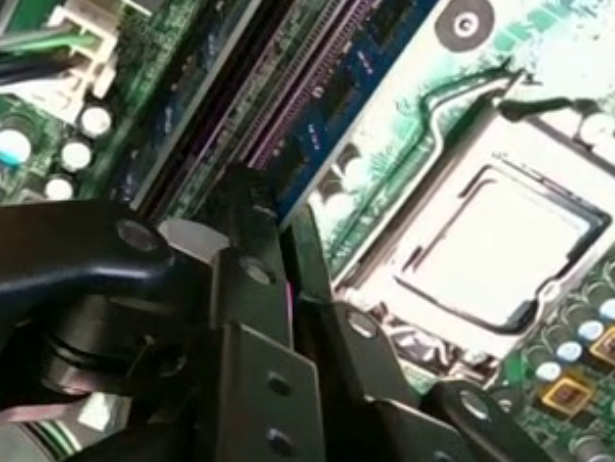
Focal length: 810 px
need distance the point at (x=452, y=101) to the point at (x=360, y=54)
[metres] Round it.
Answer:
~0.03 metres
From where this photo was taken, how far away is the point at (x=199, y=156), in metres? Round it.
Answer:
~0.17 metres
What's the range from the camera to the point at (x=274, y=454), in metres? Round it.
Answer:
~0.08 metres
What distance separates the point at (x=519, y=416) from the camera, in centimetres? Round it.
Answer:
~23 centimetres
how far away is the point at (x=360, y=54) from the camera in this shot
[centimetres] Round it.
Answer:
~16 centimetres
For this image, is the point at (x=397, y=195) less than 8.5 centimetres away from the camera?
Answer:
No
